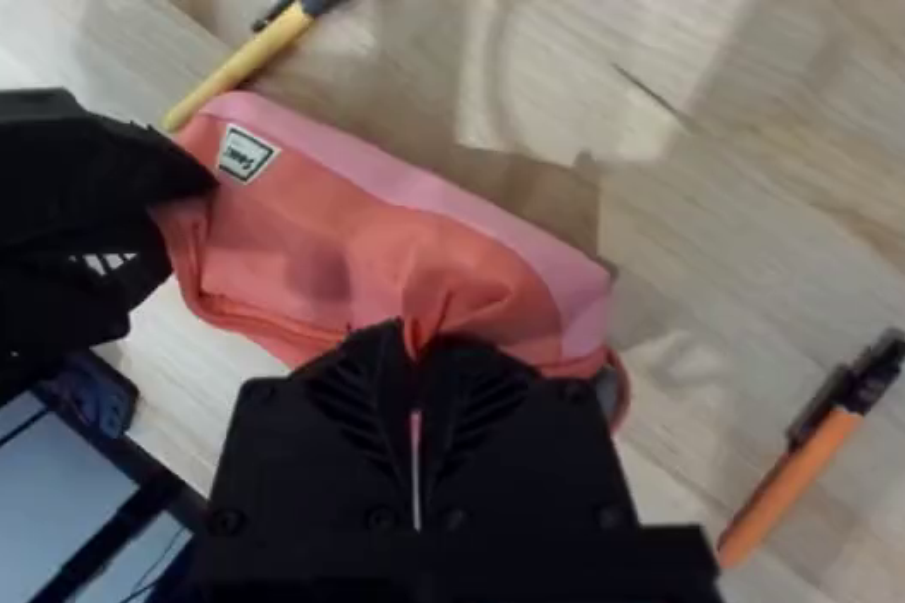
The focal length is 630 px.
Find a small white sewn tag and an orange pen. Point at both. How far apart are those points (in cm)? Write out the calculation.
Small white sewn tag: at (245, 153), depth ≈ 25.4 cm
Orange pen: at (859, 382), depth ≈ 23.8 cm
Difference in the image plane ≈ 25.4 cm
Depth difference = 25.4 - 23.8 = 1.6 cm
Total distance = √(difference in the image plane² + depth difference²) = √(25.4² + 1.6²) = 25.5 cm
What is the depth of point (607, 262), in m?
0.265
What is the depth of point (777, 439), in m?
0.272
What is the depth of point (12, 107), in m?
0.195
